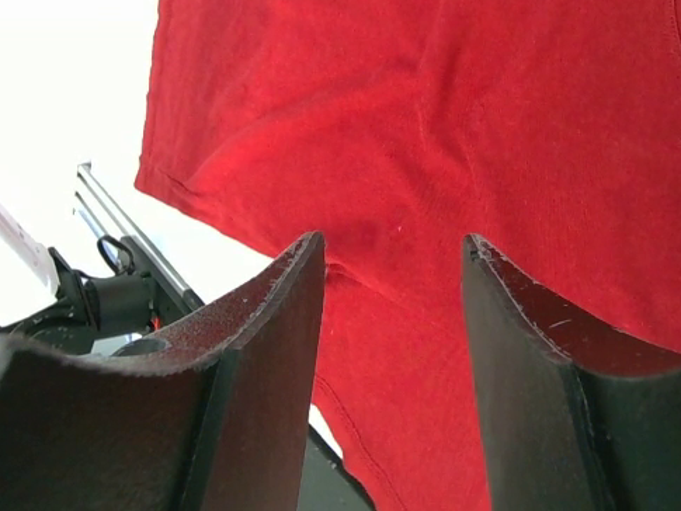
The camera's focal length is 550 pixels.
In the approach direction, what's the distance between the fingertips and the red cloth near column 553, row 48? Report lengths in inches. 5.4 in
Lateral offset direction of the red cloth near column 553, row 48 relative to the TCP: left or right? right
